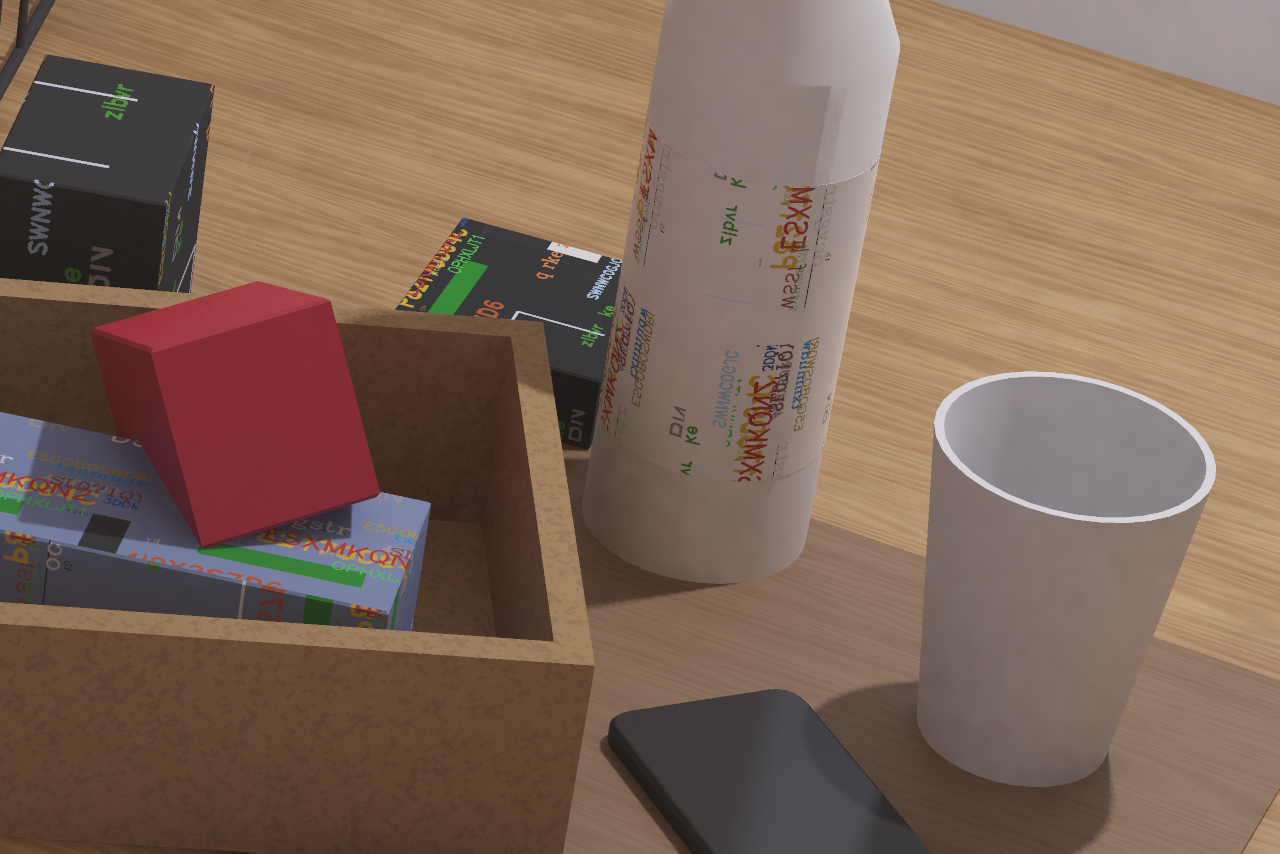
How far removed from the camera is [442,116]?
1.981 m

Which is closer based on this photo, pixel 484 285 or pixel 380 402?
pixel 380 402

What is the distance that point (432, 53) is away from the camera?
202.4 centimetres

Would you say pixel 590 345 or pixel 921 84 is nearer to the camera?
pixel 590 345

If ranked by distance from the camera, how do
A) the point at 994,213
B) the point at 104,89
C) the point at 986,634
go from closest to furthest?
1. the point at 986,634
2. the point at 104,89
3. the point at 994,213

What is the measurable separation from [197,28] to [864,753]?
50.7 cm

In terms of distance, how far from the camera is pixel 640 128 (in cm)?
199.6

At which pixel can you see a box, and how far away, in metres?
(104, 177), 1.720 metres

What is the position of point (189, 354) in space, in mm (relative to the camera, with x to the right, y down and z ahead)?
(-134, -22, 1559)

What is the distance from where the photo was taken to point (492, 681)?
1.532 metres

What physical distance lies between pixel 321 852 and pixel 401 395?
0.197 meters

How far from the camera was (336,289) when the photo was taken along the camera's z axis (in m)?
1.856

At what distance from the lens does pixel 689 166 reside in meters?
1.652

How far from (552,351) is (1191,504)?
27.5cm

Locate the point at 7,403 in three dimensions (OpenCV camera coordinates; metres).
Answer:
(-0.204, -0.008, 1.686)

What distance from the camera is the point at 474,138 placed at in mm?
1969

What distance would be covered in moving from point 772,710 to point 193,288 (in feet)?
1.018

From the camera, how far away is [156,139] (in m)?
1.748
